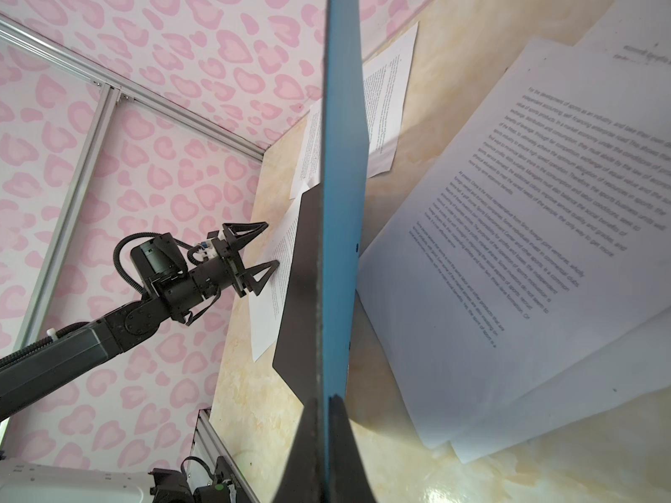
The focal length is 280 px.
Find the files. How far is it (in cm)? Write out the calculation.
Pixel: (531, 218)
Edges: (477, 109), (619, 337)
Apparent size = √((619 - 477)² + (337 - 109)²) = 269 px
Physical size ≈ 21.9 cm
Depth = focal length × physical size / apparent size = 280 × 21.9 / 269 = 22.8 cm
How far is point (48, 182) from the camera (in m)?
0.631
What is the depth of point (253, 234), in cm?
50.2
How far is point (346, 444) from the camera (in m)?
0.071
